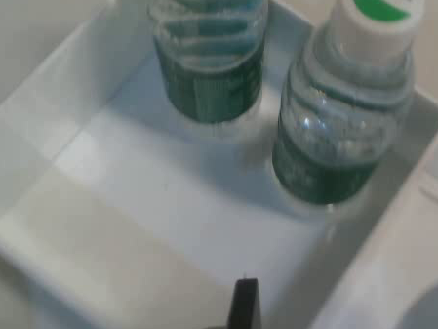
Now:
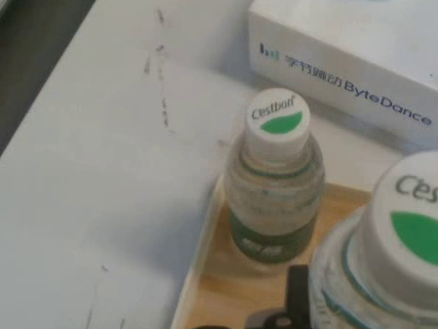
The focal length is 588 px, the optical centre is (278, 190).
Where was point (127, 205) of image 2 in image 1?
out of view
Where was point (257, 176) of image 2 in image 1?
out of view
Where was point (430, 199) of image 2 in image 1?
moved
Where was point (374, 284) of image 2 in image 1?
moved
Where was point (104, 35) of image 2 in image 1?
out of view
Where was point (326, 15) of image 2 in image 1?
[122, 159]
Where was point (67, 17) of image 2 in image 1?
out of view
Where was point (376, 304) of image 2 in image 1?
moved
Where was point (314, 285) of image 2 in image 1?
moved
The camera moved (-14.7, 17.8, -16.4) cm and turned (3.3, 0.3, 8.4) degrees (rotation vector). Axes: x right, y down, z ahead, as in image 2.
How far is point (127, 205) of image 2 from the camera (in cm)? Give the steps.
In image 1: out of view, so can't triangulate
Depth ≈ 46.6 cm
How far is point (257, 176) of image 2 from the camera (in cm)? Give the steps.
In image 1: out of view, so can't triangulate
Depth ≈ 30.7 cm
